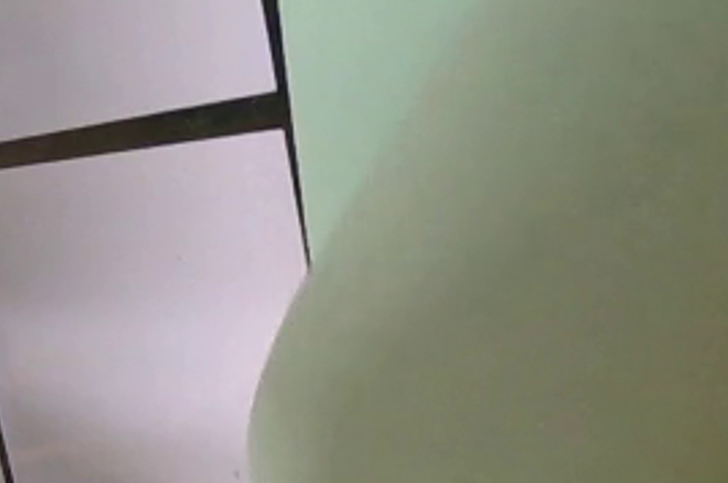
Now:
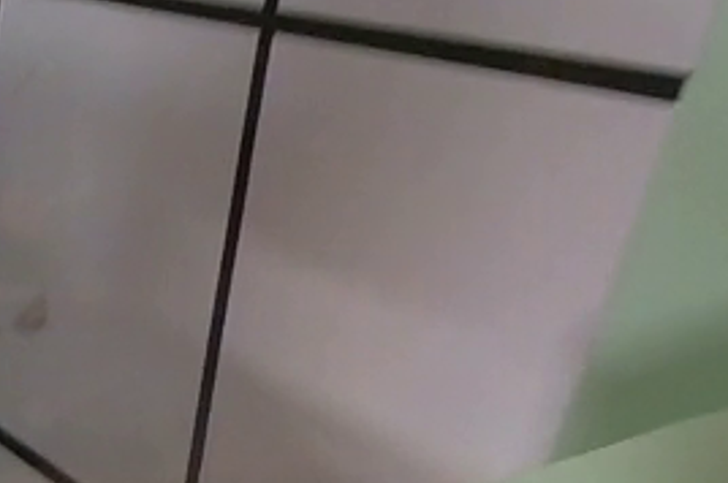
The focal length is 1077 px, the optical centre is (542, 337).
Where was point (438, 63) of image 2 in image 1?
[48, 156]
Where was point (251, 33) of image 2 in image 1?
out of view
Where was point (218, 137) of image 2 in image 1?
out of view
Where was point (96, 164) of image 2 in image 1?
out of view
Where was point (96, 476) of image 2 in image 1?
out of view
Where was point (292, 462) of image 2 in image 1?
out of view
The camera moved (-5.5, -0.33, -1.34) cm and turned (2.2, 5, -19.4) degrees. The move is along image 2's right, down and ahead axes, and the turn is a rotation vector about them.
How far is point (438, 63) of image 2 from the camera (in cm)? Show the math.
In image 1: (48, 156)
Lens distortion: small
Without the rotation = (48, 156) rotated by (-2.2, -5, 19.4) degrees = (22, 16)
Shift in x = 22 − 438 = -416 px
Pixels from centre = 22 − 542 = -520 px
Depth = (focal length × move right − pixels from centre × move ahead) ÷ shift = (1077 × (-5.5) − (-520) × (-1.34)) ÷ (-416) = (-5923.5 − 696.8) ÷ (-416) = -6620.3 ÷ (-416) = 15.9 cm
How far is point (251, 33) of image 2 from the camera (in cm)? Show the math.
In image 1: out of view, so can't triangulate
Estimated depth ≈ 18.5 cm
